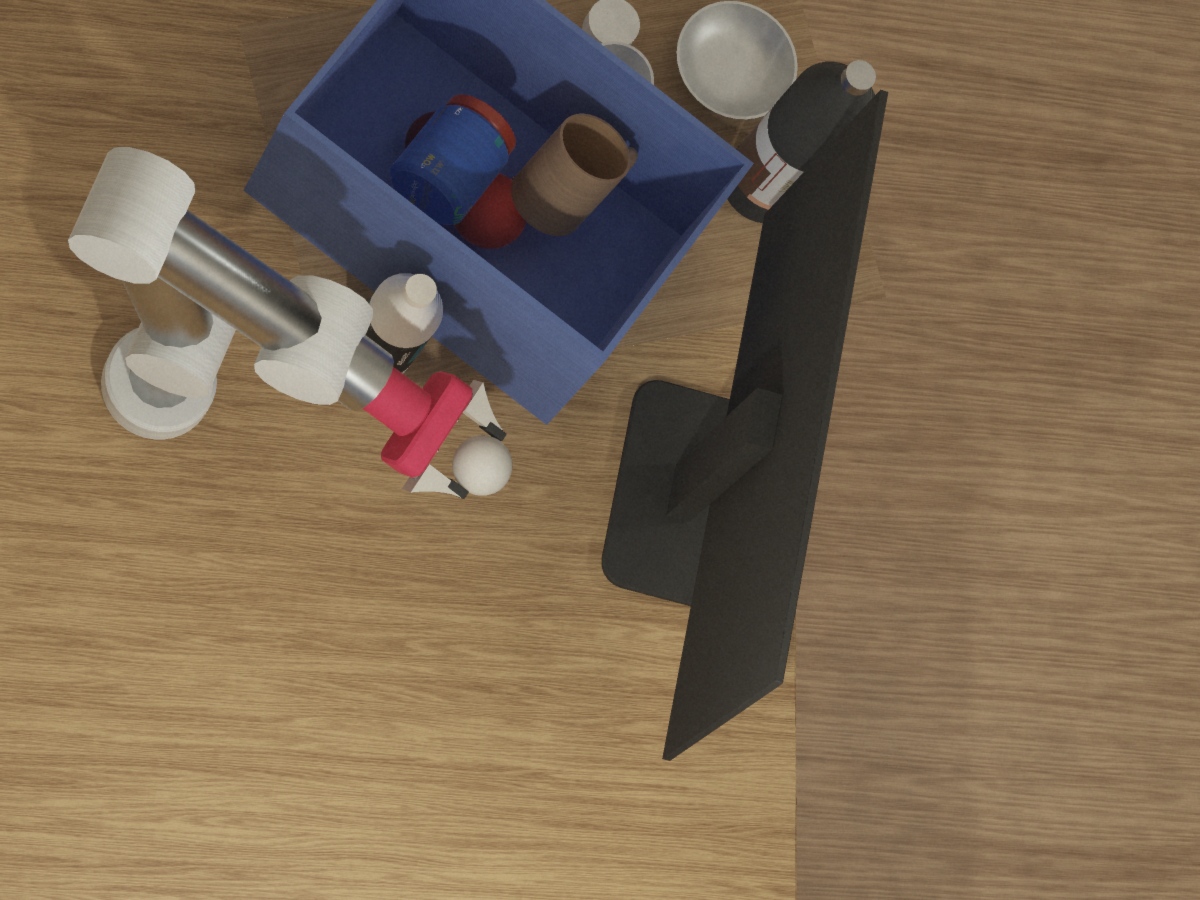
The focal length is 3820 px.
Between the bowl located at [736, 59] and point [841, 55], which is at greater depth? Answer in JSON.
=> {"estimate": "point [841, 55]"}
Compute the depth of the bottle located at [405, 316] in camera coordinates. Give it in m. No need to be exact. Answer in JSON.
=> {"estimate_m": 3.6}
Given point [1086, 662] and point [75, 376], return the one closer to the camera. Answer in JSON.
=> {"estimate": "point [75, 376]"}
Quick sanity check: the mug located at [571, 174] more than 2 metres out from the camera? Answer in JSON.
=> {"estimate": true}
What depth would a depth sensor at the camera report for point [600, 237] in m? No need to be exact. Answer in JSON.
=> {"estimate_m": 3.9}
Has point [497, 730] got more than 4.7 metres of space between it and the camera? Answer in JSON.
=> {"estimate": false}
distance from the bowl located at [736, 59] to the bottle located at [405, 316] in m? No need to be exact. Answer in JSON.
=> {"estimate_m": 0.5}
